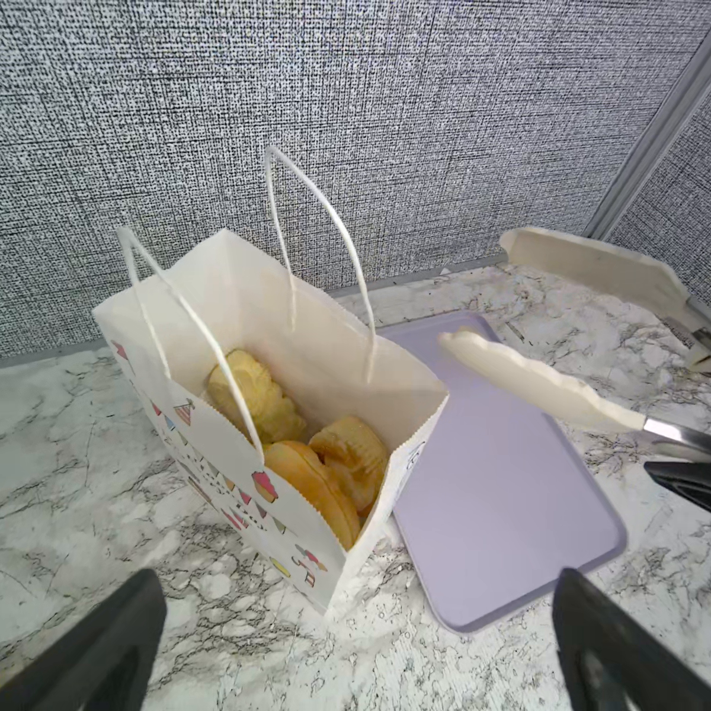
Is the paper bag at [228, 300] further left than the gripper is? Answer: yep
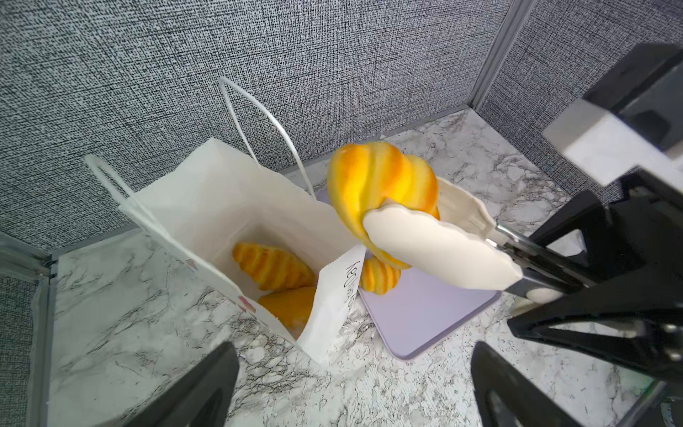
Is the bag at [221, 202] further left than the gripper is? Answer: yep
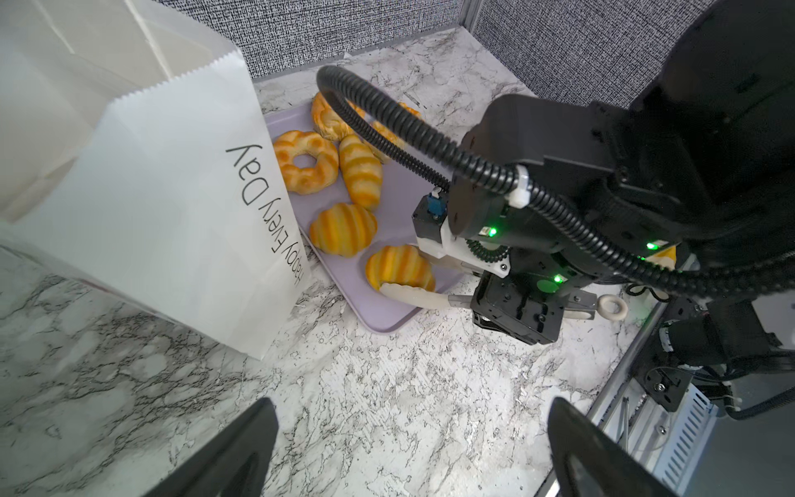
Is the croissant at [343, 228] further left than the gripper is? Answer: yep
